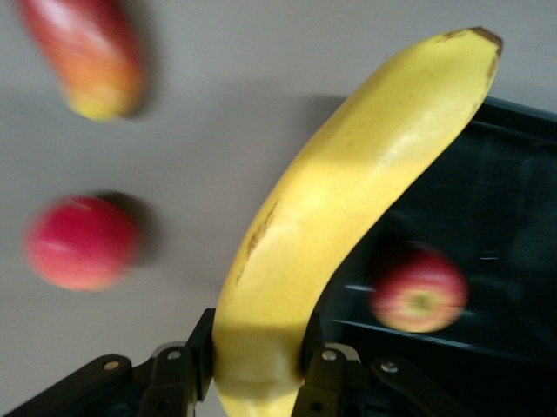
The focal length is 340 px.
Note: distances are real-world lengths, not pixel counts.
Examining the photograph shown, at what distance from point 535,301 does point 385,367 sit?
1.042 feet

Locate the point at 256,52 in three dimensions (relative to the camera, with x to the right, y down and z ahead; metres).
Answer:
(-0.020, -0.127, 0.267)

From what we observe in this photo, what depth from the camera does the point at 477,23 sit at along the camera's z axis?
0.837ft

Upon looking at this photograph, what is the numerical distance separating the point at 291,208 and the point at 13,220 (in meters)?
0.343

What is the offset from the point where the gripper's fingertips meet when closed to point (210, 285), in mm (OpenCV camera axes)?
(-62, 12, 179)

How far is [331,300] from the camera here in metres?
0.340

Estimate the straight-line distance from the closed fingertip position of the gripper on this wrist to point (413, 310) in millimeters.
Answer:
148

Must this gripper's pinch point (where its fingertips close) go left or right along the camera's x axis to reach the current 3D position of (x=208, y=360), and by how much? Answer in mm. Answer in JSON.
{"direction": "left", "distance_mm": 19}

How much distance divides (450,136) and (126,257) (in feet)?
0.921

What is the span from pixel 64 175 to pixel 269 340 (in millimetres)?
283

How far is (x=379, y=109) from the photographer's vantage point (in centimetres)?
9.9

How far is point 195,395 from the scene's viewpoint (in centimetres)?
11.2

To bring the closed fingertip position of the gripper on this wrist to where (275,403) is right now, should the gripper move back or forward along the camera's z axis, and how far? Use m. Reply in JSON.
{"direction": "back", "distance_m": 0.038}

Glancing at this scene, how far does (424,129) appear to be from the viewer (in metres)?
0.096

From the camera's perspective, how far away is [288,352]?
0.121 m

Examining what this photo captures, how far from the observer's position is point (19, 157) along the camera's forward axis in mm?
303

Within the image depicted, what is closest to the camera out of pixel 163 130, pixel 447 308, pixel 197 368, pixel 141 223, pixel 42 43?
pixel 197 368

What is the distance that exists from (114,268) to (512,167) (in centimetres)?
35.3

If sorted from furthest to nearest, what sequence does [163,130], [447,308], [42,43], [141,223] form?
[141,223] > [163,130] > [447,308] > [42,43]

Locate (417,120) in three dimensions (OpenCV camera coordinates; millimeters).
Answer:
(38, -26, 95)

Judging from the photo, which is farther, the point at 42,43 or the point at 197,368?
the point at 42,43

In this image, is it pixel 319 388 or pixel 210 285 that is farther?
pixel 210 285

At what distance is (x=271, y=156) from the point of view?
0.970 feet

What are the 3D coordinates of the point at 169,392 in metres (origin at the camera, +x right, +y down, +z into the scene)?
(-0.030, 0.049, 0.090)

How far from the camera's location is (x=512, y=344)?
0.353 meters

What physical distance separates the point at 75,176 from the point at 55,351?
21.6cm

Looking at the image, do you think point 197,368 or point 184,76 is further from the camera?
point 184,76
